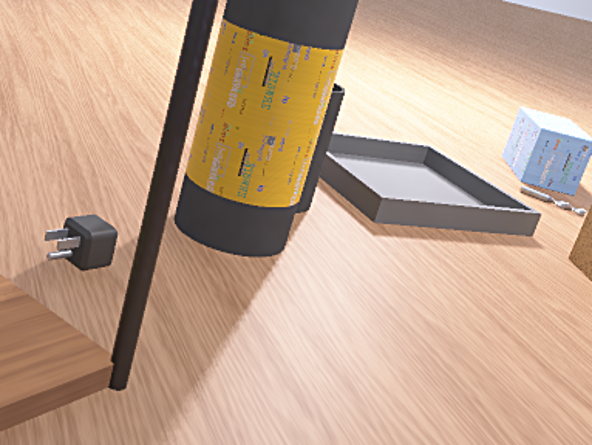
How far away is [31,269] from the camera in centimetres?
49.5

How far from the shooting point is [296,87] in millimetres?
562

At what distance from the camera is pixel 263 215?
595mm

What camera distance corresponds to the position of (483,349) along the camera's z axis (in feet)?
1.877

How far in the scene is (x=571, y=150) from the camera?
1.029 meters

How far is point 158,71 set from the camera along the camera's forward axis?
1085 mm

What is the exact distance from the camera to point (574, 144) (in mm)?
1027

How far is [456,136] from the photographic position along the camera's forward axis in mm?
1197
